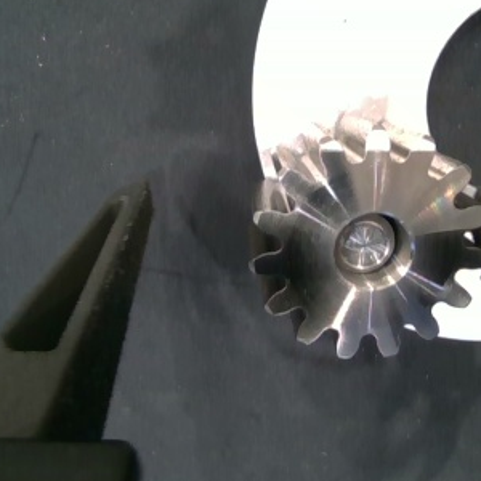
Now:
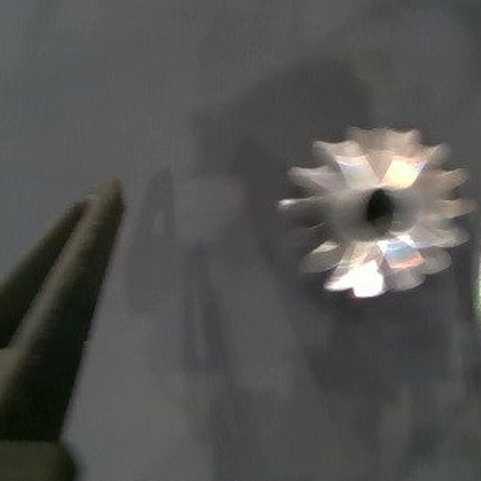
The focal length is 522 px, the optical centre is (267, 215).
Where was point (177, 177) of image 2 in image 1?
out of view
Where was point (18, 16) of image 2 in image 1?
out of view
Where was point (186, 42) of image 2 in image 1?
out of view
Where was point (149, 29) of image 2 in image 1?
out of view
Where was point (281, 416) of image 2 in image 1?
hidden
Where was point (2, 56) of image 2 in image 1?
out of view
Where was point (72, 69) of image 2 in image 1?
out of view
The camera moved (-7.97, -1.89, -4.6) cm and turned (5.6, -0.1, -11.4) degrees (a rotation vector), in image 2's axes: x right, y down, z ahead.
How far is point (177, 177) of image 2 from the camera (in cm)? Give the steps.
Same point in image 1: out of view, so can't triangulate
Depth by eye ≈ 18.1 cm
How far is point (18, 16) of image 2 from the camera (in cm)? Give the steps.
Same point in image 1: out of view, so can't triangulate
Depth by eye ≈ 16.9 cm
